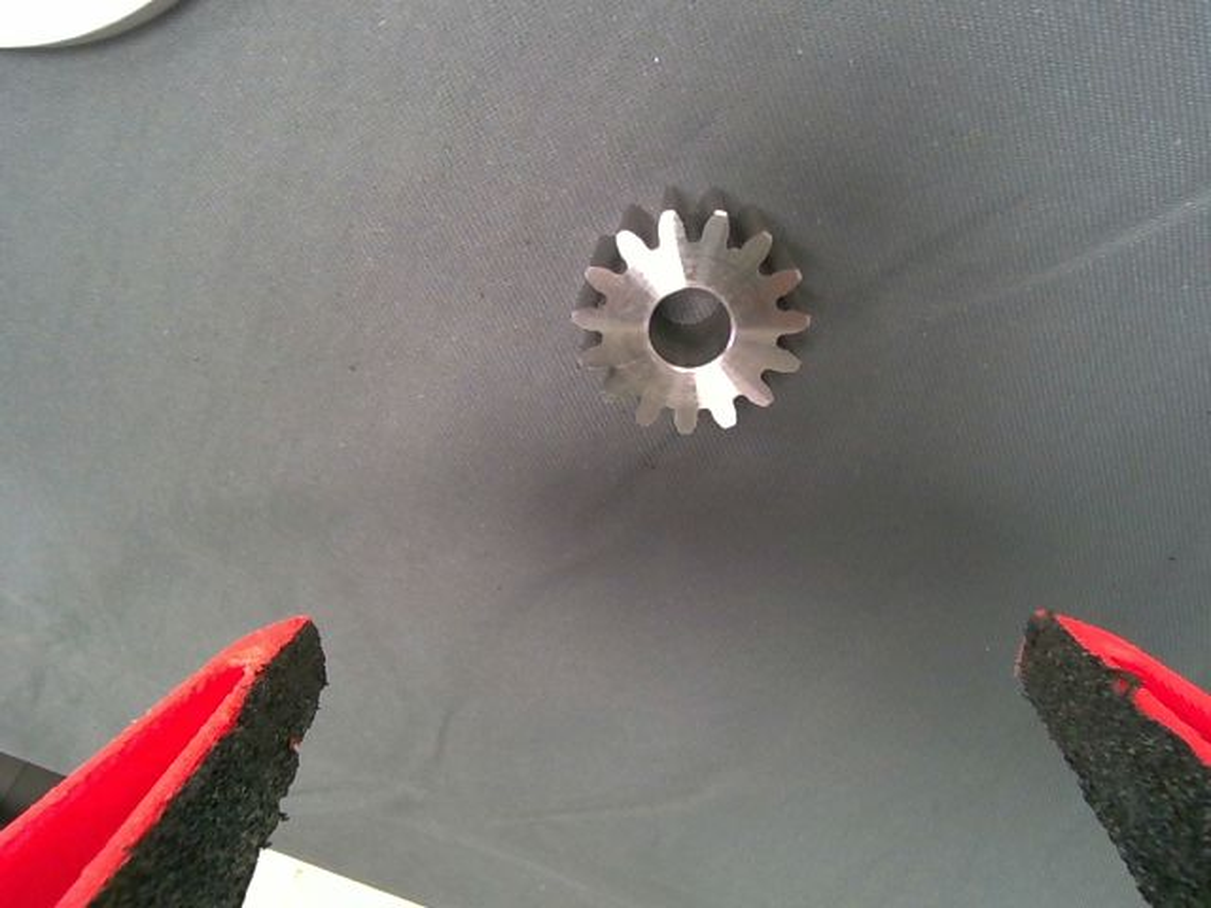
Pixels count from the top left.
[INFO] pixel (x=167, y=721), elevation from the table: 104 mm
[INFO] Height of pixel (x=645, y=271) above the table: 25 mm
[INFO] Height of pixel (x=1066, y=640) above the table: 82 mm
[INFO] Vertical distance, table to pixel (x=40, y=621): 0 mm
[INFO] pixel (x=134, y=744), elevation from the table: 107 mm
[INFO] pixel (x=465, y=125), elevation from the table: 0 mm
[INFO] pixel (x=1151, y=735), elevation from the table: 96 mm
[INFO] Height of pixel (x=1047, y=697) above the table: 81 mm
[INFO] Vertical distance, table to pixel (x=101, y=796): 113 mm
